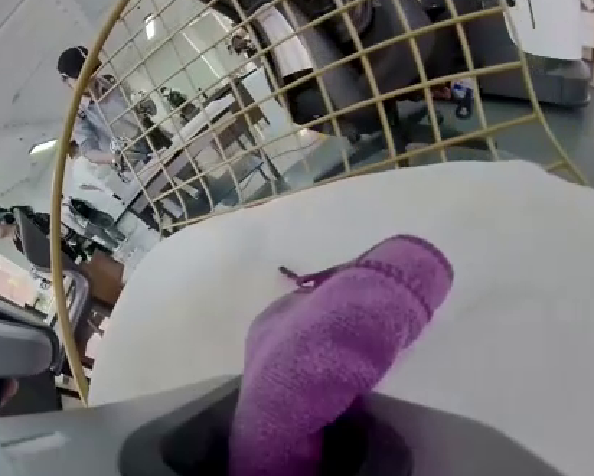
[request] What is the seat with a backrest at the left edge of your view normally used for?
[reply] Sitting on
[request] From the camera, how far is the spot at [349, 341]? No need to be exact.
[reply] 59 mm, roughly.
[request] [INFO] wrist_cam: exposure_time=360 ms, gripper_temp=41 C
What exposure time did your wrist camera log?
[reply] 360 ms
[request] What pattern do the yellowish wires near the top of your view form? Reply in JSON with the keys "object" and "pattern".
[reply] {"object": "yellowish wires", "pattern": "grid"}
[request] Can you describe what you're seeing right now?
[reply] A purple knitted fabric item, perhaps a sock or glove, is at my gripper above a white surface, with a gold wire grid behind it and a person working at a table in a room beyond.
